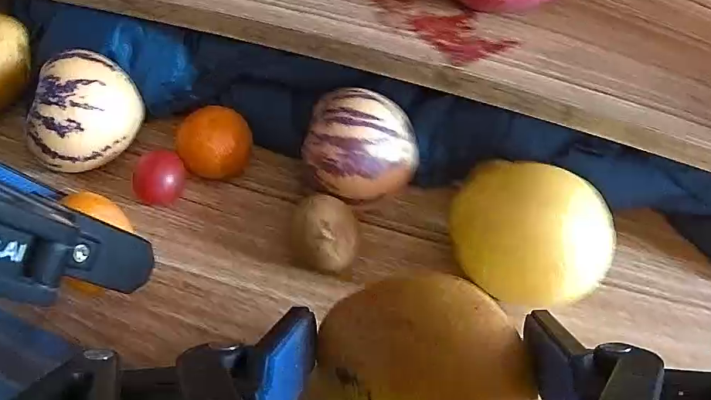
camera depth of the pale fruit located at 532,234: 20.2 centimeters
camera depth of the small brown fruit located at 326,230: 21.1 centimeters
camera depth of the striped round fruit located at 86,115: 20.5 centimeters
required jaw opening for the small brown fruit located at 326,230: 2.5 centimeters
